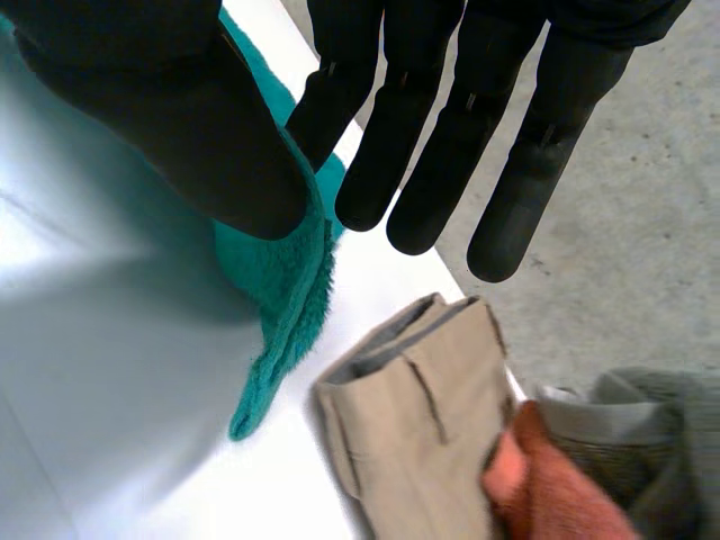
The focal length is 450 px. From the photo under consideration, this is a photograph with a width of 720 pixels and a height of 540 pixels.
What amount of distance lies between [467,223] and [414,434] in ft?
1.443

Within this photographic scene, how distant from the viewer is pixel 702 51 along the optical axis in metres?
0.477

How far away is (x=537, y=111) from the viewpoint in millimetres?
115

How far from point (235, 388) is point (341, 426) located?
0.181 ft

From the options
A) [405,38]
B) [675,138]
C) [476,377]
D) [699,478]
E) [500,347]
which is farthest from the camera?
[675,138]

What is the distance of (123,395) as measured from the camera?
164mm

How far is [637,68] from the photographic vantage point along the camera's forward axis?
50.5 centimetres

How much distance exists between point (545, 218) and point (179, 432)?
52.6cm

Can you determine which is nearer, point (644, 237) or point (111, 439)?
point (111, 439)

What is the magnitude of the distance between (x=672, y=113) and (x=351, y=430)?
52.4cm

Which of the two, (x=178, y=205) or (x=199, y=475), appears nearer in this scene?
(x=199, y=475)

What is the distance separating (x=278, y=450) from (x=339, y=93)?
0.162 m

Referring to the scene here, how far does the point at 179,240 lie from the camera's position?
0.231m

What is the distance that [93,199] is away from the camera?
203 millimetres

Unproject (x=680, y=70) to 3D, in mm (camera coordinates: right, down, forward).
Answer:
(360, -218, 488)

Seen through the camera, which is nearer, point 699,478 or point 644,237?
point 699,478

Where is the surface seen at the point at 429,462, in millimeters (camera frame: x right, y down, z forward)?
(37, 100, 223)

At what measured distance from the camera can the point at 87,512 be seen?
0.451ft

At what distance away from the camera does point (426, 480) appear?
0.216 m

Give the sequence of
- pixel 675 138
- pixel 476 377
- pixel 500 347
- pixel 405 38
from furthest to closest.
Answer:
1. pixel 675 138
2. pixel 500 347
3. pixel 476 377
4. pixel 405 38

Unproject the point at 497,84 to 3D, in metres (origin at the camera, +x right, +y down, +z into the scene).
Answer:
(0.039, -0.050, 0.122)

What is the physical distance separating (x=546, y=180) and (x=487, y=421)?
0.201 metres

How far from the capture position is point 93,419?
0.152 metres
